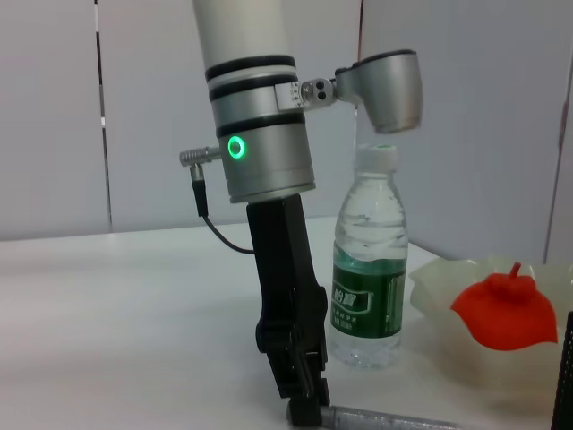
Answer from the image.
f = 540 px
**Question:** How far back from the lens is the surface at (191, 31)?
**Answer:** The z-distance from the camera to the surface at (191, 31) is 782 millimeters.

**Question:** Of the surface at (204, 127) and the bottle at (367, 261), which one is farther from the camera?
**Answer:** In this photo, of the bottle at (367, 261) and the surface at (204, 127), the more distant one is the surface at (204, 127).

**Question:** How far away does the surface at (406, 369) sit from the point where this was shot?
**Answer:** Relative to the camera, the surface at (406, 369) sits at a depth of 439 millimeters.

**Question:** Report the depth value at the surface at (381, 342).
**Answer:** The surface at (381, 342) is at a depth of 433 millimeters.

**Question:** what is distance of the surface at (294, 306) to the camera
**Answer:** Looking through the camera, the surface at (294, 306) is about 329 millimeters away.

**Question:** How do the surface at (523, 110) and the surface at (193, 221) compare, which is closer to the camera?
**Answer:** From the camera's viewpoint, the closer of the surface at (523, 110) and the surface at (193, 221) is the surface at (523, 110).

